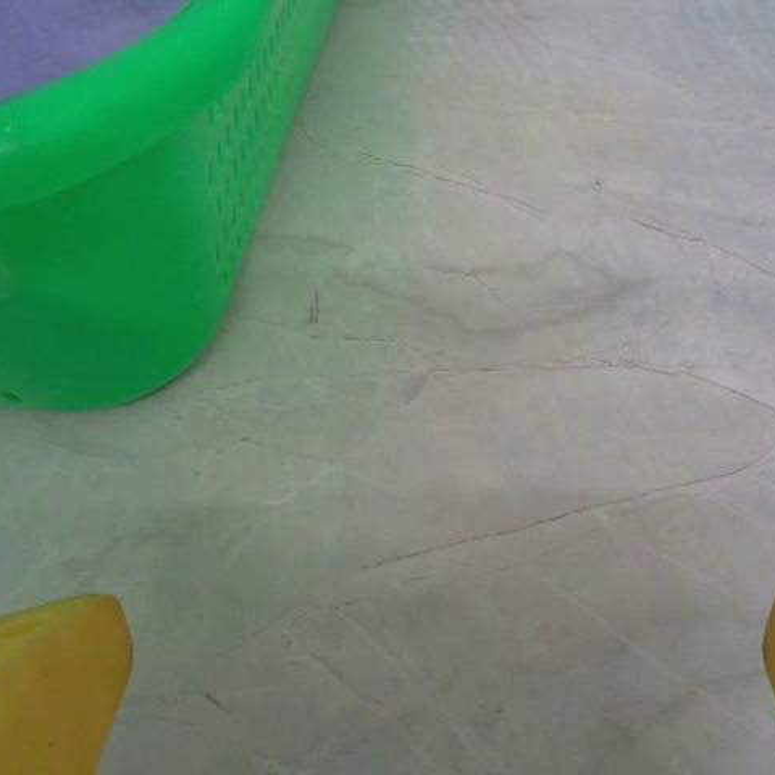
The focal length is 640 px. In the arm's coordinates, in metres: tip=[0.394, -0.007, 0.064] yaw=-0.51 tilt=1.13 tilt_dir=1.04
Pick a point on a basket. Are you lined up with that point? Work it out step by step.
Basket: pixel (99, 197)
Spot straight below the gripper: (437, 703)
Gap right in the image ≈ -0.055 m
Gap up in the image ≈ 0.055 m
Image right, in the arm's axes = (cos(yaw), sin(yaw)) = (cos(-0.51), sin(-0.51)) = (0.873, -0.488)
Image up, in the arm's axes = (-sin(yaw), cos(yaw)) = (0.488, 0.873)
Move = gap right · image right + gap up · image up = -0.055 · (0.873, -0.488) + 0.055 · (0.488, 0.873) = (-0.021, 0.075) m
Target = tip + move = (0.394, -0.007) + (-0.021, 0.075) = (0.373, 0.068) m
Length of the move = √((-0.021)² + 0.075²) = 0.078 m
Lined up (within 0.02 m)? 0.078 ≥ 0.02, so no
